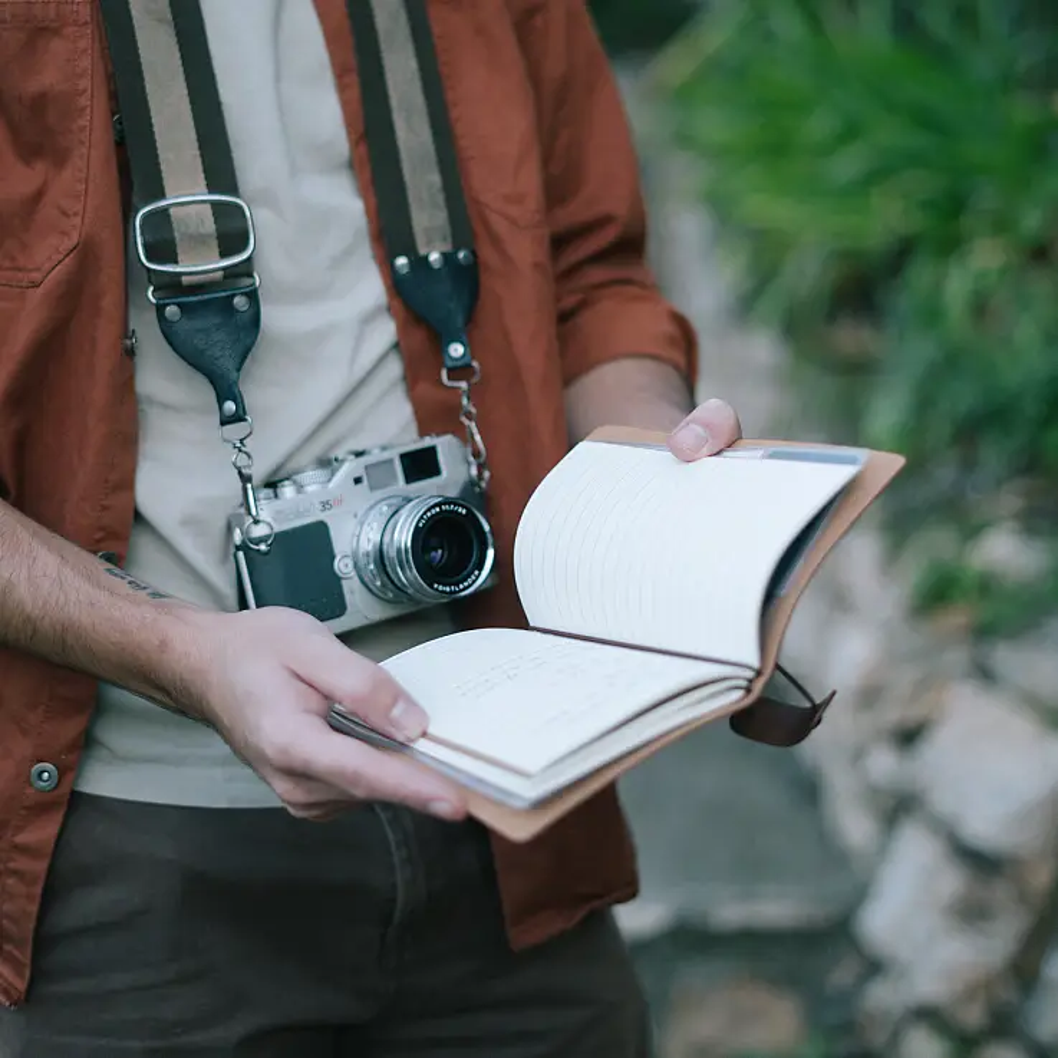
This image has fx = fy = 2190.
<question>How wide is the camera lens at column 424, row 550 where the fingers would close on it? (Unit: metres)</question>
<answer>Roughly 0.05 m.</answer>
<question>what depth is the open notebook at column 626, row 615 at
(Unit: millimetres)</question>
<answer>Roughly 1034 mm.</answer>
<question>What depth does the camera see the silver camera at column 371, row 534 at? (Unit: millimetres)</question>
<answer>Roughly 1124 mm.</answer>
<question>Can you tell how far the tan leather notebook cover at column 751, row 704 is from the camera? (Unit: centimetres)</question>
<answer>Roughly 102 cm.</answer>
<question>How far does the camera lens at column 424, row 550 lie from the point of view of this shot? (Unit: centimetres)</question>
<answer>Roughly 111 cm.</answer>
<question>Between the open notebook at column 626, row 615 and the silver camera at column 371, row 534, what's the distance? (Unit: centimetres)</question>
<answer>Roughly 16 cm.</answer>
